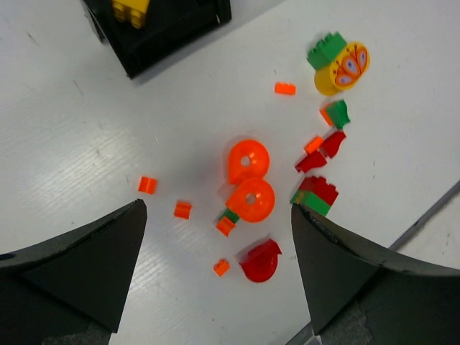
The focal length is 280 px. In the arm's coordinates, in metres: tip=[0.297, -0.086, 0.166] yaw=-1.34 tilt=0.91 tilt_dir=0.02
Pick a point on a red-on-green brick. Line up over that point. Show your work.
Red-on-green brick: pixel (315, 196)
Going straight down, the gripper lands at: (186, 190)
Gap right in the image: about 0.141 m
Gap up in the image: about -0.007 m
Image right, in the arm's axes = (cos(yaw), sin(yaw)) = (cos(-1.34), sin(-1.34)) = (0.229, -0.973)
Image up, in the arm's axes = (-sin(yaw), cos(yaw)) = (0.973, 0.229)
Move = gap right * image right + gap up * image up = 0.141 * (0.229, -0.973) + (-0.007) * (0.973, 0.229) = (0.025, -0.139) m
Target = tip + move = (0.297, -0.086) + (0.025, -0.139) = (0.322, -0.225) m
Length of the move = sqrt(0.025^2 + (-0.139)^2) = 0.141 m
Lined up before moving (within 0.02 m)? 0.141 >= 0.02, so no
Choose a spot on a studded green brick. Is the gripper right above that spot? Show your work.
Studded green brick: pixel (327, 50)
Going straight down, the gripper lands at: (186, 190)
Gap right in the image: about 0.153 m
Gap up in the image: about 0.157 m
Image right, in the arm's axes = (cos(yaw), sin(yaw)) = (cos(-1.34), sin(-1.34)) = (0.229, -0.973)
Image up, in the arm's axes = (-sin(yaw), cos(yaw)) = (0.973, 0.229)
Move = gap right * image right + gap up * image up = 0.153 * (0.229, -0.973) + 0.157 * (0.973, 0.229) = (0.188, -0.113) m
Target = tip + move = (0.297, -0.086) + (0.188, -0.113) = (0.485, -0.199) m
Length of the move = sqrt(0.188^2 + (-0.113)^2) = 0.219 m
Lined up (within 0.02 m)? 0.219 >= 0.02, so no
